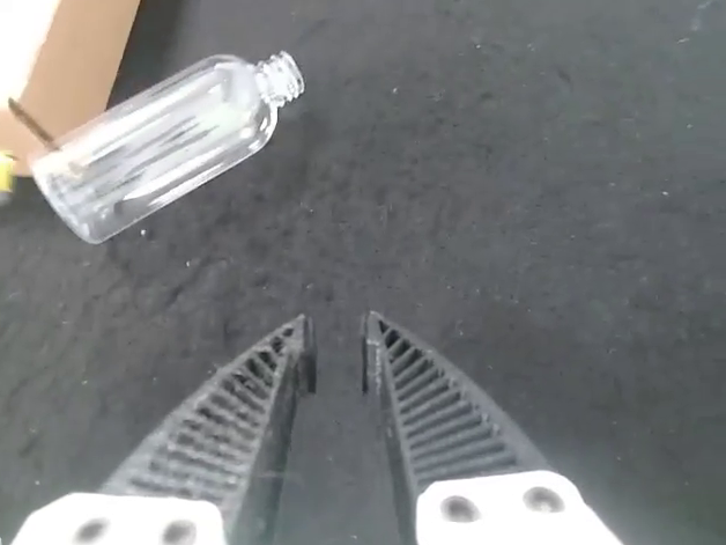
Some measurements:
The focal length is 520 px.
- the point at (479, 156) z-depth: 23.1 centimetres
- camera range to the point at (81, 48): 23.6 centimetres
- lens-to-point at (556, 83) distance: 24.2 centimetres
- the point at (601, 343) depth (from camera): 19.4 centimetres
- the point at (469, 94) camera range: 24.4 centimetres
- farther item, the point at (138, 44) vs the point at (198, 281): the point at (138, 44)
